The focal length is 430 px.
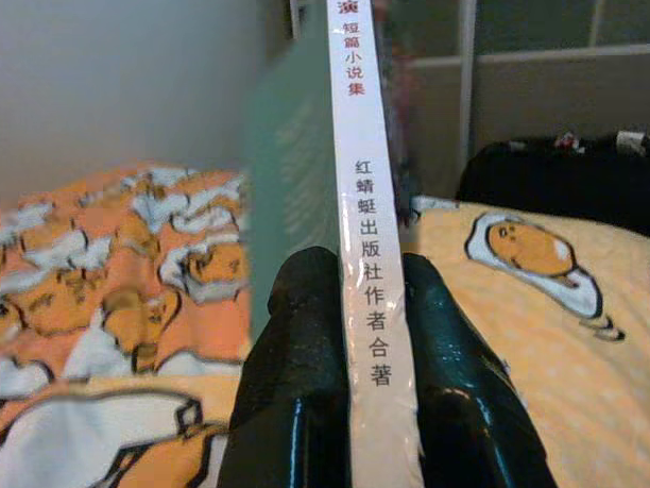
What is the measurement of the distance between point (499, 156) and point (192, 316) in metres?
0.89

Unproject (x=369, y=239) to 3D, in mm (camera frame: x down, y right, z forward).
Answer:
(-1, 7, 72)

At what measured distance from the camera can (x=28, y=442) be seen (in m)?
0.28

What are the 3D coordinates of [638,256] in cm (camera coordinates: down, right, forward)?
(1.6, 40.6, 55.6)

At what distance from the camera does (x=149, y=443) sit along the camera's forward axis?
0.950 ft

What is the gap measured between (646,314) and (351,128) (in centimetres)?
51.5

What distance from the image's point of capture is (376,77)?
8.9 centimetres

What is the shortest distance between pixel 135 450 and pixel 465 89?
1255mm

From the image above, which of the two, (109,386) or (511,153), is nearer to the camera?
(109,386)

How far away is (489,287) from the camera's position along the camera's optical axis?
495mm

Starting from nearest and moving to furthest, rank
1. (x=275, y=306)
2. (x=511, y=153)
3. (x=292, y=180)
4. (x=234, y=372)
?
(x=275, y=306), (x=292, y=180), (x=234, y=372), (x=511, y=153)

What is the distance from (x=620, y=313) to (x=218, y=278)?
47.1cm

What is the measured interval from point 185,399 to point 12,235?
0.66 metres

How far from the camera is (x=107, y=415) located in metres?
0.31

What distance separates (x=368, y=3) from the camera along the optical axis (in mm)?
99

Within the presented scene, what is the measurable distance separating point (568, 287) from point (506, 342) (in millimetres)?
137

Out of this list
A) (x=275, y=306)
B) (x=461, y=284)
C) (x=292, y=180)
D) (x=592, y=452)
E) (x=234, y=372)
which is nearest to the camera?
(x=275, y=306)

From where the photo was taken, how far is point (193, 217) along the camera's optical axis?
0.79m

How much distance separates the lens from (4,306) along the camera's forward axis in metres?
0.55

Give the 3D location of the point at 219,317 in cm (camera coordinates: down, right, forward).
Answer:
(8.2, -11.9, 48.7)

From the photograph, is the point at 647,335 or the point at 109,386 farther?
the point at 647,335

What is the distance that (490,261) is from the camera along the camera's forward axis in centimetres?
54.4
